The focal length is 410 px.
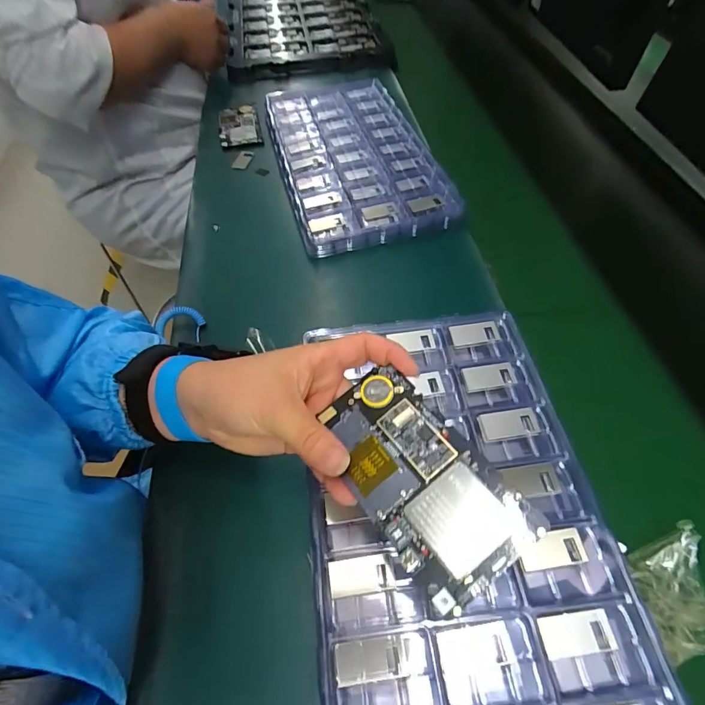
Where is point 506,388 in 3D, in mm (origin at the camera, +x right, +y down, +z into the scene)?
(135, 32, 362)

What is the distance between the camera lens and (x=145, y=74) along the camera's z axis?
0.72m

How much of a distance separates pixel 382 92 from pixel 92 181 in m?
0.53

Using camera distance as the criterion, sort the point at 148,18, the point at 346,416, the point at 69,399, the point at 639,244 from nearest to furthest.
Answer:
the point at 346,416, the point at 69,399, the point at 148,18, the point at 639,244

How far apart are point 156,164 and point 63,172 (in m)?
0.16

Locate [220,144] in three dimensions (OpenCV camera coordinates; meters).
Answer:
(-0.205, -0.324, 0.643)

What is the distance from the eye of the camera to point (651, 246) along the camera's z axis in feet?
2.47

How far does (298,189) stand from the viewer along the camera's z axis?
1.810ft

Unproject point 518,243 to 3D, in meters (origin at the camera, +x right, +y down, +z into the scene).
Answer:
(0.486, -0.320, 1.206)

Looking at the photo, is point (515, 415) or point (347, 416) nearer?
point (347, 416)

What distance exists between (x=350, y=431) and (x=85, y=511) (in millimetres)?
147

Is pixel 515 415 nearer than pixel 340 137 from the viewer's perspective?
Yes

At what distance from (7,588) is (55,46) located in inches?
23.50

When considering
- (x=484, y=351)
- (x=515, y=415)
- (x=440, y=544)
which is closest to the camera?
(x=440, y=544)

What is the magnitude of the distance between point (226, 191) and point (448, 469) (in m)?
0.53

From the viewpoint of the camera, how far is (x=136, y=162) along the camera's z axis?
0.73m

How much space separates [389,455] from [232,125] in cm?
64.4

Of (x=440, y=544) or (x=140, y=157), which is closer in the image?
(x=440, y=544)

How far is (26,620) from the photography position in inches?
6.87

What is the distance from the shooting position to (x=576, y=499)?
30.7 cm

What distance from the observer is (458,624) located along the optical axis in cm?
26.3

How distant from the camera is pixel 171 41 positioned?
684 mm

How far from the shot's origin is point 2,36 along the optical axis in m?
0.46
